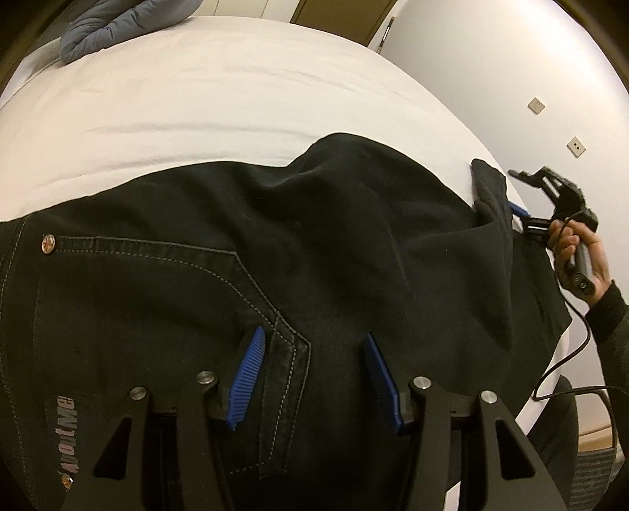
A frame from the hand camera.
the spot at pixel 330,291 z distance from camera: 12.8 centimetres
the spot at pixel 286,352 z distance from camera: 11.1 centimetres
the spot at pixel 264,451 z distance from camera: 8.8 centimetres
